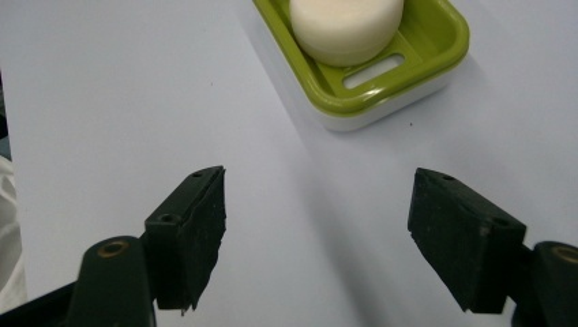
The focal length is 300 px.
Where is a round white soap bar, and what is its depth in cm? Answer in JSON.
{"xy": [344, 29], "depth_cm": 15.8}
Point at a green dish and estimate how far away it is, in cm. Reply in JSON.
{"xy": [430, 41], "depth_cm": 17.4}
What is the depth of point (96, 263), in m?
0.06
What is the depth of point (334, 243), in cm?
16.5
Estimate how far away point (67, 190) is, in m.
0.21
